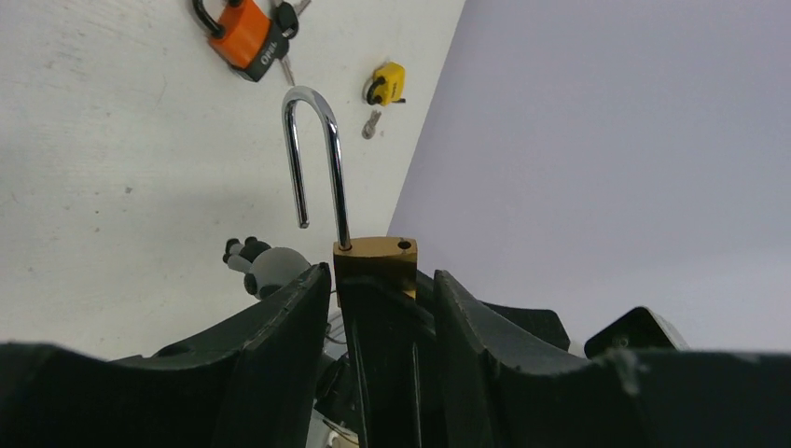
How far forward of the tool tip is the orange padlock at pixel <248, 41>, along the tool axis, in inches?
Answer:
About 7.9 in along the axis.
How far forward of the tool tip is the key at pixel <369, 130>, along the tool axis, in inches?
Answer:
About 14.9 in along the axis.
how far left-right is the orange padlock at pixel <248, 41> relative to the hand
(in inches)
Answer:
Just about 3.9 in to the left.
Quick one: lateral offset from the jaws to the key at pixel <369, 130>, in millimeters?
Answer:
Roughly 32 mm to the left for the key at pixel <369, 130>.
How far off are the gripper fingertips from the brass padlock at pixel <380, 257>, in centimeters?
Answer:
The brass padlock at pixel <380, 257> is 1.4 cm away.
